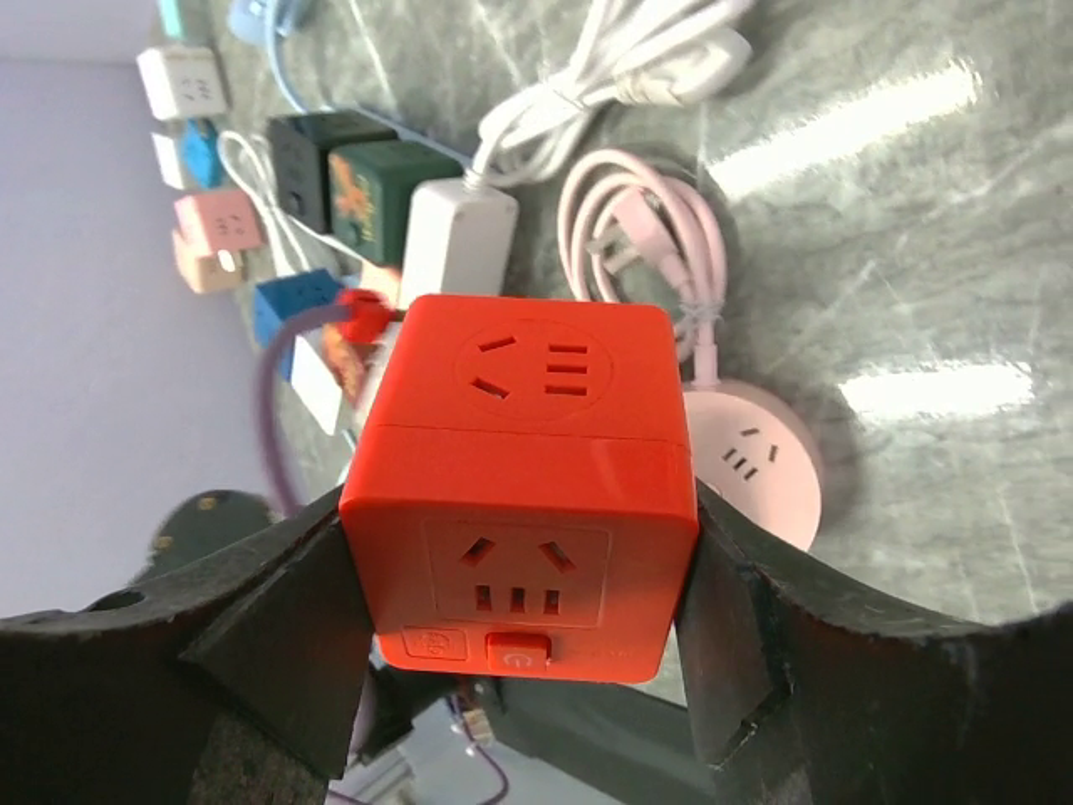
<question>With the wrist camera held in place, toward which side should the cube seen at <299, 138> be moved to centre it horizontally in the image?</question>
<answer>right</answer>
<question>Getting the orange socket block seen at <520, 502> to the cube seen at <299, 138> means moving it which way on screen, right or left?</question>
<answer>left</answer>
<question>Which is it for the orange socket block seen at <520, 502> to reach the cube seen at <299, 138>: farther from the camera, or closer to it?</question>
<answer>farther</answer>
